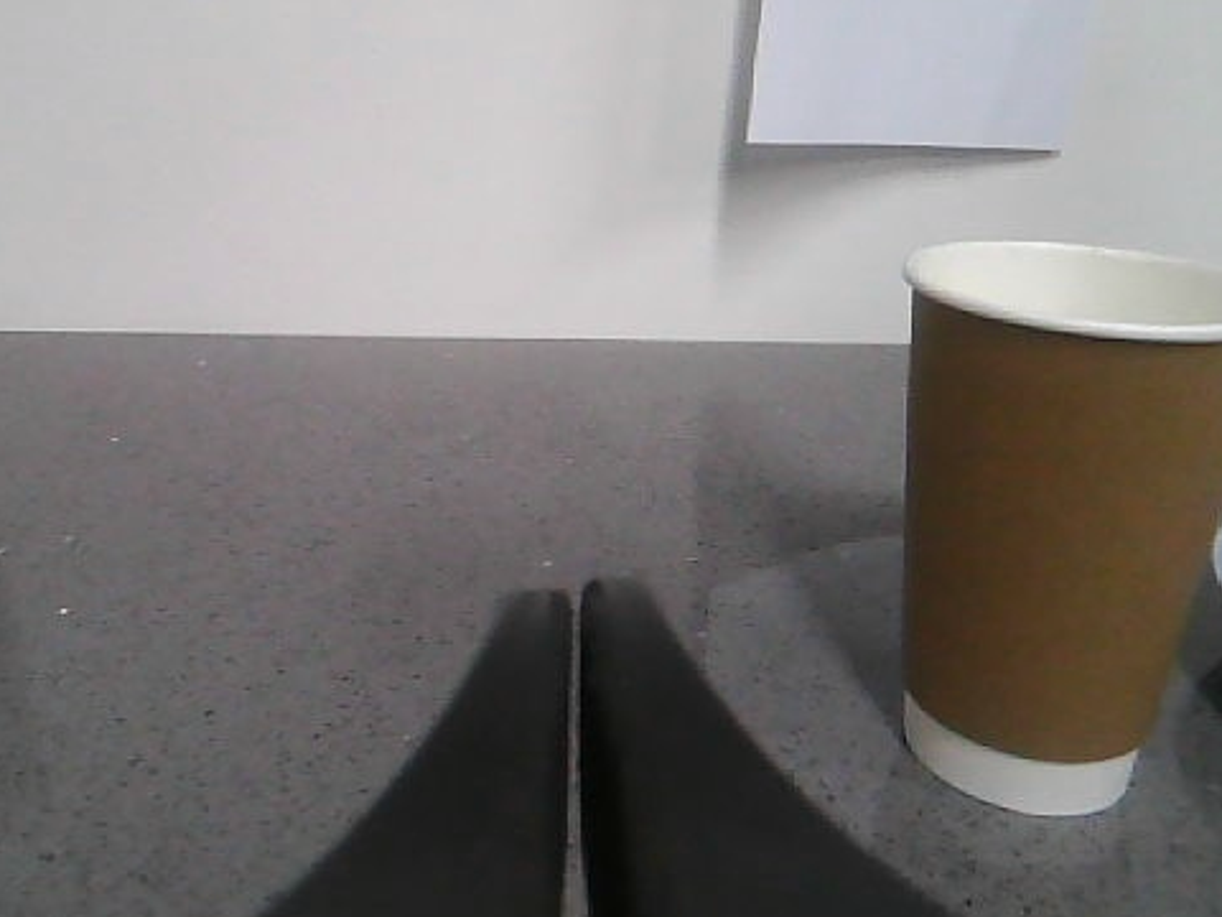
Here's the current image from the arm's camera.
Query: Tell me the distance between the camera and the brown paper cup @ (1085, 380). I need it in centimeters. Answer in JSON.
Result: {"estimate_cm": 27.7}
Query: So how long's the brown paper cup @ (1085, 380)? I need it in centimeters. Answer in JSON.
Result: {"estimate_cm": 14.9}
